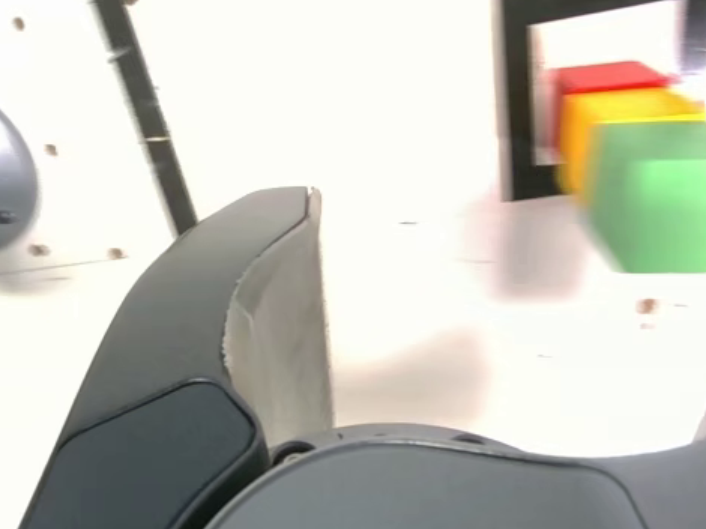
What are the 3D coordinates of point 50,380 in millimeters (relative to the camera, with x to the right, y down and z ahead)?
(-215, 83, 404)

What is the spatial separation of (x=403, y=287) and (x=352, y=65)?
0.432ft

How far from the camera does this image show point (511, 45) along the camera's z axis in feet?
0.916

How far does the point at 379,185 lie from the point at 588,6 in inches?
5.07

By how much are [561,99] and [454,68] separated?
0.052m

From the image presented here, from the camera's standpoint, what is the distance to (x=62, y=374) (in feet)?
1.315

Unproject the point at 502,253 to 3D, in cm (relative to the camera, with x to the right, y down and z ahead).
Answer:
(8.3, -0.7, 33.5)

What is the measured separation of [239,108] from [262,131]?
0.054 feet

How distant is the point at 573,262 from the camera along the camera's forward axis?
335 millimetres

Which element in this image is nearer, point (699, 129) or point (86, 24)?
point (699, 129)

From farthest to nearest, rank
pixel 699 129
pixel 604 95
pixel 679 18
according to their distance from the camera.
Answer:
1. pixel 679 18
2. pixel 604 95
3. pixel 699 129

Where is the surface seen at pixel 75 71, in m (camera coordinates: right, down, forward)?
(-0.145, -0.101, 0.294)

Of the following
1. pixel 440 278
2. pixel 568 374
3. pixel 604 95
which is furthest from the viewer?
pixel 568 374

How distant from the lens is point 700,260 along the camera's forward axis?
0.663 ft

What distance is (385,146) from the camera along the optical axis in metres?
0.307

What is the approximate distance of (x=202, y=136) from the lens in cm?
30.9

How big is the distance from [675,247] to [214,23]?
0.222m

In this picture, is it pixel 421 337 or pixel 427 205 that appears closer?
pixel 427 205

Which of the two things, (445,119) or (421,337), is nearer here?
(445,119)

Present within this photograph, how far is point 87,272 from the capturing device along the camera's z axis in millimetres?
356

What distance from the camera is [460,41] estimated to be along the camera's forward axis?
0.915 ft

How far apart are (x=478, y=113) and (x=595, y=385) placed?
19.3 centimetres

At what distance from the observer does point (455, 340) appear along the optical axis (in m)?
0.366
